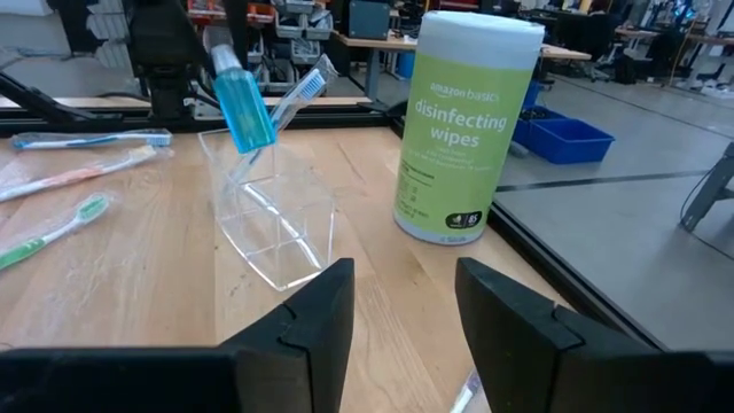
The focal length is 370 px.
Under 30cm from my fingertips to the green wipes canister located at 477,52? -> Yes
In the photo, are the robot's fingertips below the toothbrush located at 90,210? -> Yes
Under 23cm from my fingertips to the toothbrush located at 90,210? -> No
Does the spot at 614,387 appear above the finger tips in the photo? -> No
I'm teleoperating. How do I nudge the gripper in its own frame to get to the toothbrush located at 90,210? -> 28.7cm left, 7.4cm down, 24.2cm forward
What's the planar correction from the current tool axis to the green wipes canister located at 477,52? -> 7.4cm right, 6.8cm up
